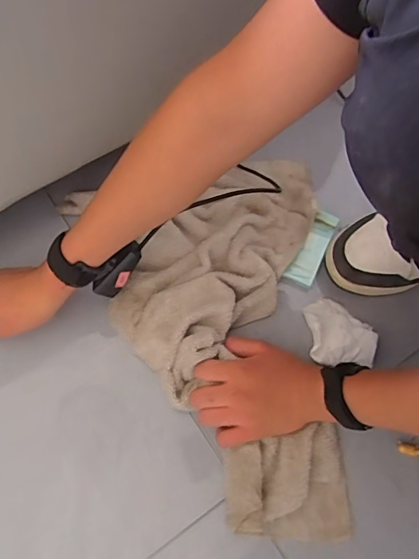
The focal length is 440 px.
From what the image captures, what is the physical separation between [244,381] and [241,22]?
37.9 centimetres

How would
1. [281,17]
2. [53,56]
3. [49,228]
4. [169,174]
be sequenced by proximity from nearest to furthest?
[281,17] < [169,174] < [53,56] < [49,228]

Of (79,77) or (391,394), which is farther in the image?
(79,77)

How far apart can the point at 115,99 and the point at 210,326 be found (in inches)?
10.72

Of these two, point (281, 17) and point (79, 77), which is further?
point (79, 77)

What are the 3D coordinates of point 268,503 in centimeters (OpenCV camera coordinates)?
(6.2, 23.3, 46.2)

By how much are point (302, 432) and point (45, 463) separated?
28.6 cm

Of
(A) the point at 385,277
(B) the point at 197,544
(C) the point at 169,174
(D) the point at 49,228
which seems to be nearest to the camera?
(C) the point at 169,174

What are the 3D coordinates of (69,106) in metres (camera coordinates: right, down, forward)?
(-0.147, -0.182, 0.466)

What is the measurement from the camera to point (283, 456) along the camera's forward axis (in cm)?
47.4

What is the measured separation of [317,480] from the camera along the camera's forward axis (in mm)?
479

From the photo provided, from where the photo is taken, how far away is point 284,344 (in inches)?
21.32

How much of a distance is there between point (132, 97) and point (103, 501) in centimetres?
44.3

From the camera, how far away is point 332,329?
535 mm

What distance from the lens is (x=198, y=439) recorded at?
0.501 metres

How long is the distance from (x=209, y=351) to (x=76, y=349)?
0.162m

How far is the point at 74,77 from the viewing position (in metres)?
0.443

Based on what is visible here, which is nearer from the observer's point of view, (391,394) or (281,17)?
(281,17)

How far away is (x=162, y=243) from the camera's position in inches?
22.45

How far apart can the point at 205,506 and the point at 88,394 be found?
179mm

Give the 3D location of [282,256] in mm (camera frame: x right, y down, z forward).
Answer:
(91, -29, 556)

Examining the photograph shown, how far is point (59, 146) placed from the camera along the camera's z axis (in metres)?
0.494

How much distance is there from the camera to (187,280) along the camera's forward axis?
0.545 metres
